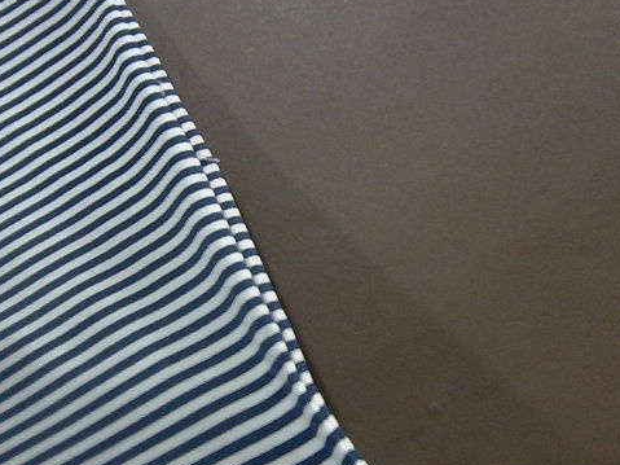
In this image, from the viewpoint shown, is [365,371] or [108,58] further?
[108,58]

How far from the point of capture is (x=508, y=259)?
0.192 meters

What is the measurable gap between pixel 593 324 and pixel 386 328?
6.4 centimetres

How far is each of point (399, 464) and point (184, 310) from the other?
8.4 centimetres

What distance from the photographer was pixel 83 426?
0.198m

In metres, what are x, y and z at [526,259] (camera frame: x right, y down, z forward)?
(0.069, 0.009, 0.191)

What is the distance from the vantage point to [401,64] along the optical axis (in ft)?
0.687

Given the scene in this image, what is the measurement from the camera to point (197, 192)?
0.201 m

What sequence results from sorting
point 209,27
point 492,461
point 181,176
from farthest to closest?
1. point 209,27
2. point 181,176
3. point 492,461

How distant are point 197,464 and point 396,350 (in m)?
0.071

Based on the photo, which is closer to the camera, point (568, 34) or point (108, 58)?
point (568, 34)

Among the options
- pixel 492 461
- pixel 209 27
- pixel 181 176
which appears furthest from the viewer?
pixel 209 27

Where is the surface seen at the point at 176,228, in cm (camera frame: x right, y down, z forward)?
(-4.5, -0.1, 20.4)

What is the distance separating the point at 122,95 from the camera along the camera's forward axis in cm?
21.8

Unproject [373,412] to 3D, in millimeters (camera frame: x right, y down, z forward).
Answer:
(20, 58, 193)

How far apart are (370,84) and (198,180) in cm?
6.9

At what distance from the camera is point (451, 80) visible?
20.5 cm

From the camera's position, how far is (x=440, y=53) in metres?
0.207

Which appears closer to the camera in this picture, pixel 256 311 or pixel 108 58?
pixel 256 311

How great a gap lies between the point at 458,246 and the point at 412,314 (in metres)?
0.027

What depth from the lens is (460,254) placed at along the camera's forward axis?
0.641ft

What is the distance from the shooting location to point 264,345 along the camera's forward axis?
0.191m

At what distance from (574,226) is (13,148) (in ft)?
0.663
